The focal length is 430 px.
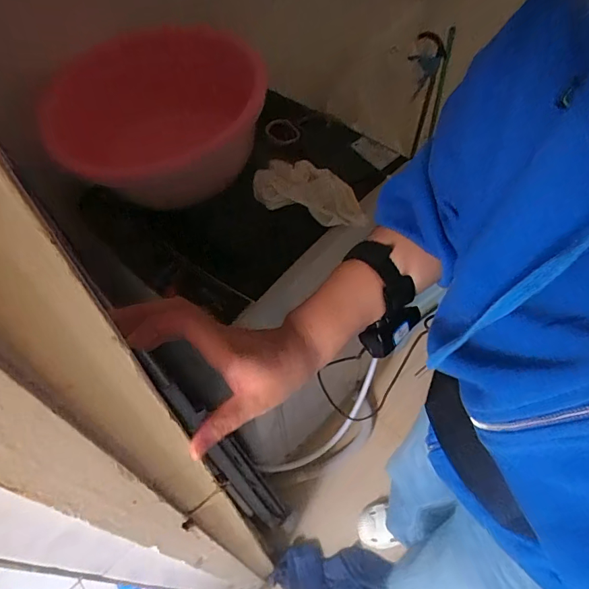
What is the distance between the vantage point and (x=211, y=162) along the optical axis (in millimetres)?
718

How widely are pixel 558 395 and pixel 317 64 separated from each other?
1.092 metres

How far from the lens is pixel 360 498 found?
126.2 cm

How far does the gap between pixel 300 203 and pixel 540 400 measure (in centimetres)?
56.1

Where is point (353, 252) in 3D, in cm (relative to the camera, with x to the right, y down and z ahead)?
(6.0, -4.3, 43.4)

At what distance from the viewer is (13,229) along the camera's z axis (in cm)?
13.2

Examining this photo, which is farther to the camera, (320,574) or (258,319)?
(320,574)

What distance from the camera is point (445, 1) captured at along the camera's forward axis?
135.2cm

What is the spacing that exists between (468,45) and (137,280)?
1.411m

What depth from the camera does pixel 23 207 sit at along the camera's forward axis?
5.09 inches

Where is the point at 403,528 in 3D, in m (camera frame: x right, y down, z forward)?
(0.267, 0.575, 1.051)

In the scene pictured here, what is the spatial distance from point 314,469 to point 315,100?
1.086 metres

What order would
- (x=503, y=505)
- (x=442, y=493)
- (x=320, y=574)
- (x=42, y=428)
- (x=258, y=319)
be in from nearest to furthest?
(x=42, y=428), (x=503, y=505), (x=258, y=319), (x=442, y=493), (x=320, y=574)

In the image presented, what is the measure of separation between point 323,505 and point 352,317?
3.424 ft

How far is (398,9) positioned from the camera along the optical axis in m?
1.232

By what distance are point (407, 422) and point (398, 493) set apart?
0.351 metres

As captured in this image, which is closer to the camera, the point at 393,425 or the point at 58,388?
the point at 58,388

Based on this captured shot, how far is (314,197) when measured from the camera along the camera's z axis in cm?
72.9

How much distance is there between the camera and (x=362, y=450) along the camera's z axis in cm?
132.1

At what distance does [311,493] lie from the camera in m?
1.264

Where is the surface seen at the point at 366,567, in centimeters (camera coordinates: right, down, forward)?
(19.7, 74.1, 116.2)

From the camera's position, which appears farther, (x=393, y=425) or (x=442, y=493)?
(x=393, y=425)

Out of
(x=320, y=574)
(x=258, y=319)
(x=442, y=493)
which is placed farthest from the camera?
(x=320, y=574)
